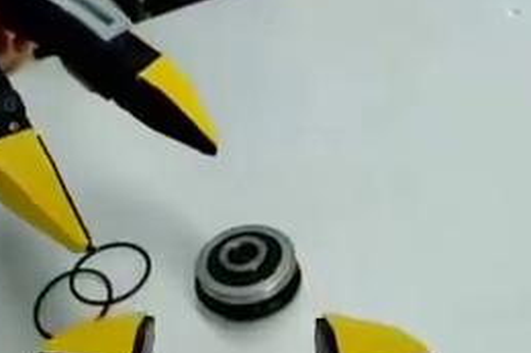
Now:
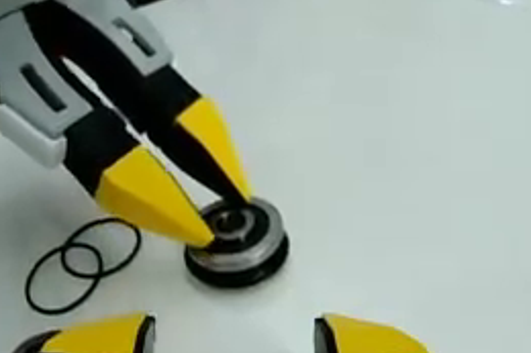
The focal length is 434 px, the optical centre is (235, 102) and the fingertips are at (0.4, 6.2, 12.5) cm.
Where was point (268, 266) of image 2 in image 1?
[280, 299]
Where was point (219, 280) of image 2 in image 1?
[230, 312]
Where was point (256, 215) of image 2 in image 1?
[268, 246]
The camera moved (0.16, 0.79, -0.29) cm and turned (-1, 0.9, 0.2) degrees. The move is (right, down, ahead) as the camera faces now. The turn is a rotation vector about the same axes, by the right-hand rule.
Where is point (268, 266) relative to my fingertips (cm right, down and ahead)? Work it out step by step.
Same point in image 1: (280, 299)
Lens distortion: too large to triangulate
Depth ≈ 16.2 cm
Right of the camera ≈ 1.3 cm
Down from the camera ≈ 6.5 cm
Offset = (right, down, depth) - fingertips = (1.3, 6.5, 16.2) - (0.4, 6.2, 12.5) = (0.9, 0.3, 3.7) cm
Between the fingers? no
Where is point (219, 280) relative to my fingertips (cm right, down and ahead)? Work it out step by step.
Same point in image 1: (230, 312)
Lens distortion: too large to triangulate
Depth ≈ 16.2 cm
Right of the camera ≈ -0.6 cm
Down from the camera ≈ 7.1 cm
Offset = (right, down, depth) - fingertips = (-0.6, 7.1, 16.2) - (0.4, 6.2, 12.5) = (-1.0, 0.9, 3.7) cm
Between the fingers? no
